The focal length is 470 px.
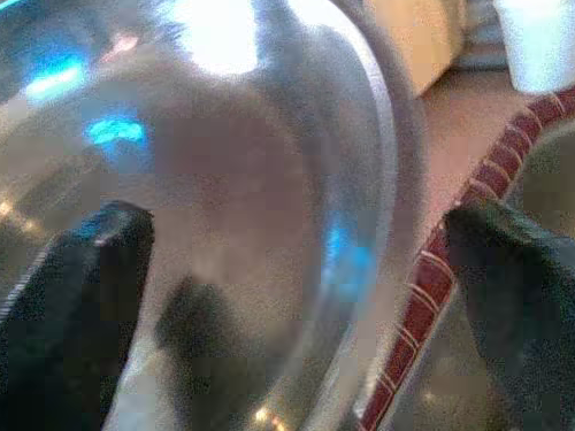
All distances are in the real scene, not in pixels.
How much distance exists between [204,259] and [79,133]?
7.6 cm

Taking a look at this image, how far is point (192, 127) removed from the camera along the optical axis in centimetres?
14.2

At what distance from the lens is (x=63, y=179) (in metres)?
0.15

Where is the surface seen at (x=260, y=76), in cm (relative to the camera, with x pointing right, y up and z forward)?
(-0.8, 4.0, 13.2)

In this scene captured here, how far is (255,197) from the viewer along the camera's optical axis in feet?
0.40

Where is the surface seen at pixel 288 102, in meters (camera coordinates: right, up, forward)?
(0.000, 0.030, 0.124)

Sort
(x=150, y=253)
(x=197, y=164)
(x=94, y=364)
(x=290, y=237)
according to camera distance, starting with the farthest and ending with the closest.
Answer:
(x=197, y=164)
(x=290, y=237)
(x=150, y=253)
(x=94, y=364)

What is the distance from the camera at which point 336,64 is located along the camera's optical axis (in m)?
0.11

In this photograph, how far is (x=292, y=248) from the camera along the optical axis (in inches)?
4.37

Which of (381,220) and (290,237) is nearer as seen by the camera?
(381,220)

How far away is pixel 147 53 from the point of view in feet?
0.50

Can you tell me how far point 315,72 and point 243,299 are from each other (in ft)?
0.19

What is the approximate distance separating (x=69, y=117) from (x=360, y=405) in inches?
5.63

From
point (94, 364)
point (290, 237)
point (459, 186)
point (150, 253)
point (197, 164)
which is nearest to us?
point (94, 364)

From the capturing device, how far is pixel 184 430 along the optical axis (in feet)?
0.31

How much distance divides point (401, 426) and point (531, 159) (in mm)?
168

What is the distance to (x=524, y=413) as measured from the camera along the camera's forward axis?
75mm

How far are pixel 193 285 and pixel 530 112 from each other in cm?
24.2

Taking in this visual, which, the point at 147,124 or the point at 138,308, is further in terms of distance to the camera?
the point at 147,124

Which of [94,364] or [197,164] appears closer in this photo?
[94,364]

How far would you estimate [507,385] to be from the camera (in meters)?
0.08

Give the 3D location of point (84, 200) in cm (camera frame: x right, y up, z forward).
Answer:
(-6.6, 0.5, 14.7)

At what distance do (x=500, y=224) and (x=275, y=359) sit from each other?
0.05 m
